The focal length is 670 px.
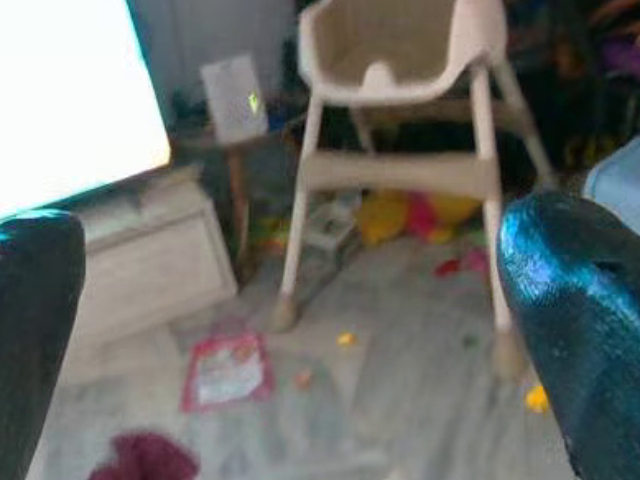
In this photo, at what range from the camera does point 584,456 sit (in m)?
0.082

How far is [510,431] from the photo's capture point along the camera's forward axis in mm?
1132

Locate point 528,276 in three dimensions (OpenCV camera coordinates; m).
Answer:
(0.027, 0.005, 0.092)

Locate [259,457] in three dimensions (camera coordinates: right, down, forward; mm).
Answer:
(-109, 379, 1183)

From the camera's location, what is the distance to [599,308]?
0.076 m

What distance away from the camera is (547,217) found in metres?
0.096

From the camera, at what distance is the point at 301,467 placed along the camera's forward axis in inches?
45.07

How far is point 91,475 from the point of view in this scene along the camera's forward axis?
121.5 centimetres

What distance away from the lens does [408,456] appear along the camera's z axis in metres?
1.126

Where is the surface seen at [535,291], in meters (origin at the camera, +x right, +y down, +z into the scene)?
(0.027, 0.007, 0.090)

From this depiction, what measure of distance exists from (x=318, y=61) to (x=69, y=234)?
1.283m

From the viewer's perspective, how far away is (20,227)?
0.082 metres

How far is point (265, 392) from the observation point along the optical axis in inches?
52.42

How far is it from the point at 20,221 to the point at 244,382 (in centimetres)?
132.1
